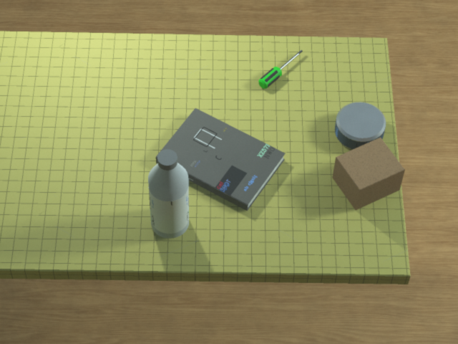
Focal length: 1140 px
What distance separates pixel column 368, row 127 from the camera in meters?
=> 1.94 m
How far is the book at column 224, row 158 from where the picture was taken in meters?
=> 1.92 m
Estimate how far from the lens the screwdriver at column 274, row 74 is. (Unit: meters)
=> 2.02 m
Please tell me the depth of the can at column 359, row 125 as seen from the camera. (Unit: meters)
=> 1.94 m
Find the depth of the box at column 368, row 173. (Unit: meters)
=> 1.85 m
